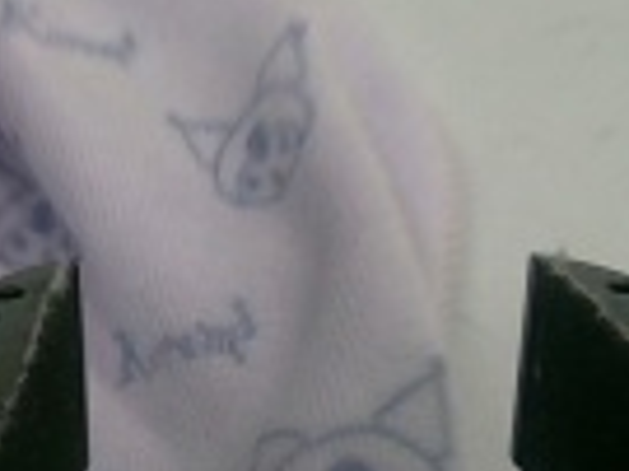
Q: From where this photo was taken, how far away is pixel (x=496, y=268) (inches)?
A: ~6 inches
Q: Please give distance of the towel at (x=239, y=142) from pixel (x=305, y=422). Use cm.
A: ~5 centimetres
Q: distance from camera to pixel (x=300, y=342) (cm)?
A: ~13 centimetres
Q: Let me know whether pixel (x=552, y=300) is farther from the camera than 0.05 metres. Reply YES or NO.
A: YES
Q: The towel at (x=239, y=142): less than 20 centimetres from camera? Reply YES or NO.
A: YES
